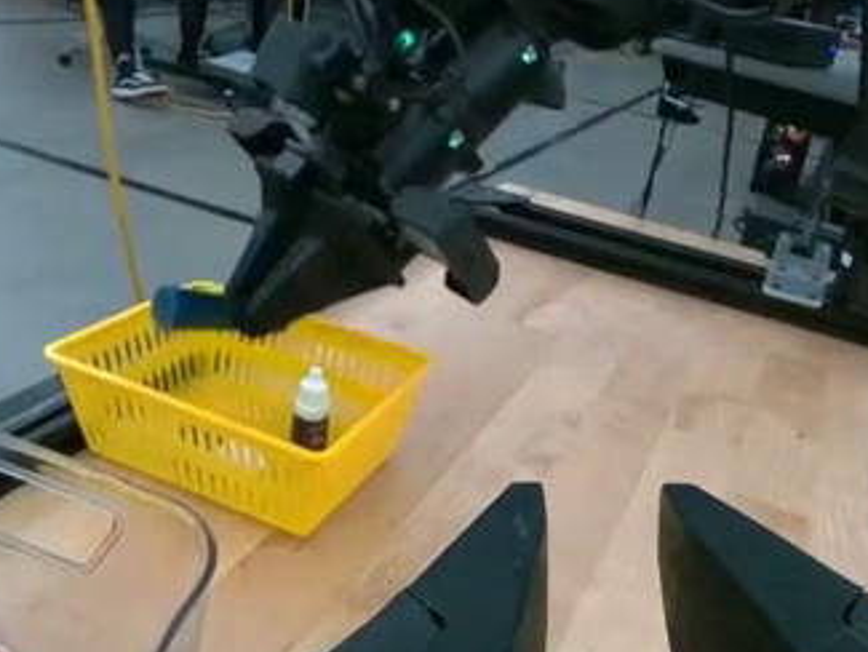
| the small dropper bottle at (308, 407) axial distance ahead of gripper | 274 millimeters |
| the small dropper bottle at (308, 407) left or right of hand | left |
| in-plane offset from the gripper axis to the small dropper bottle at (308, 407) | 110 millimeters left and 102 millimeters down |
